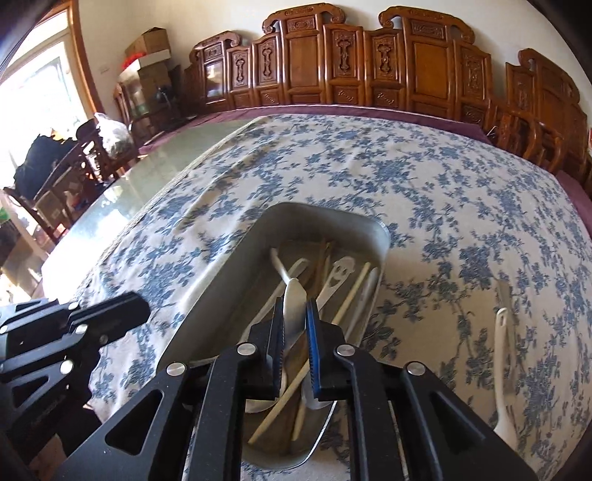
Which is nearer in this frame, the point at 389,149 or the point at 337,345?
the point at 337,345

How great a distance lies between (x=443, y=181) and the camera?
30.3cm

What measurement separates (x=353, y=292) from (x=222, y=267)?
118 mm

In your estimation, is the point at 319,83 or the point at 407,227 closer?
the point at 407,227

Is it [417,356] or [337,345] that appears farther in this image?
[417,356]

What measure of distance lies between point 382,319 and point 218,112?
1.712 metres

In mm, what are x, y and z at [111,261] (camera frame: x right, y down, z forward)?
(-310, 20, 294)

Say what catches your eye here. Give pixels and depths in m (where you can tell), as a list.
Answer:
- metal utensil [500,357]
- white plastic spoon [293,300]: 0.119 m
- tray [221,269]: 0.180 m

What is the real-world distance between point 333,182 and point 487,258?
24.0cm

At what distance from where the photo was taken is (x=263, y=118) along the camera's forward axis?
1.990ft

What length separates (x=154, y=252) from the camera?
28.8 centimetres

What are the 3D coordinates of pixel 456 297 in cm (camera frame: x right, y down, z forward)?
(16.0, 4.7, 18.1)

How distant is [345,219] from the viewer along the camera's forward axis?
8.10 inches

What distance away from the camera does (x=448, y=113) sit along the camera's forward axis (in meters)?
0.797

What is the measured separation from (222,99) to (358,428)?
1780mm

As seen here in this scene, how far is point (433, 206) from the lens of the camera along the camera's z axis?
269 mm

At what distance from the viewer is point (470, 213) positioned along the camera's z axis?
24.8 centimetres

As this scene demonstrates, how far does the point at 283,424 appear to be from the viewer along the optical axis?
136 millimetres
